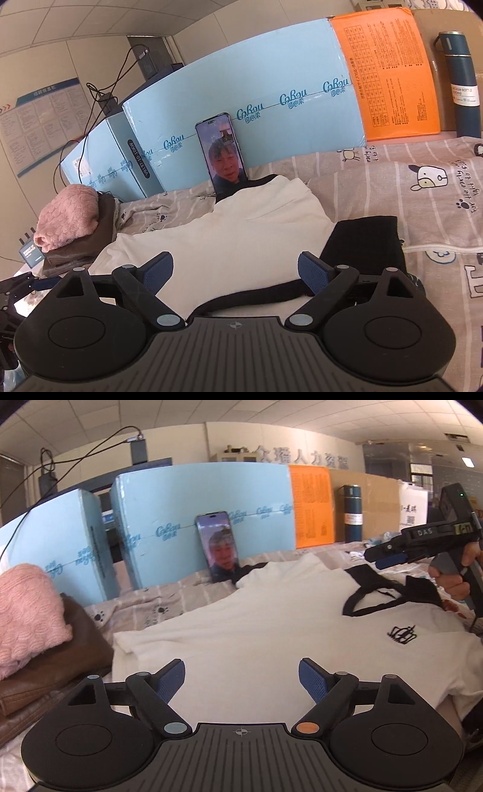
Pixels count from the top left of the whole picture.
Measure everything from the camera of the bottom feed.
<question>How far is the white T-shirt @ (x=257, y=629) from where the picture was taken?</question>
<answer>Roughly 0.297 m.</answer>
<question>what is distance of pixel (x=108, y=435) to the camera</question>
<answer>Roughly 2.542 m.</answer>
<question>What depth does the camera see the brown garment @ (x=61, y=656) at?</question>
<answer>Roughly 0.210 m.</answer>
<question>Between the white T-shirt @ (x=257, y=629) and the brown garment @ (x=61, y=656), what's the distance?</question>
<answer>Roughly 0.264 m.</answer>
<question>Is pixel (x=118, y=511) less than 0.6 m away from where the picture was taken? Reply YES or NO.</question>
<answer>YES.</answer>
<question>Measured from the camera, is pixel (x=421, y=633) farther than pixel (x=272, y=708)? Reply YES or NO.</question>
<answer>YES.</answer>
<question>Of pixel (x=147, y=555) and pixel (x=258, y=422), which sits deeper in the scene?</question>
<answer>Pixel (x=258, y=422).</answer>
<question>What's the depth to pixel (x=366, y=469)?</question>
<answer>Roughly 5.006 m.</answer>
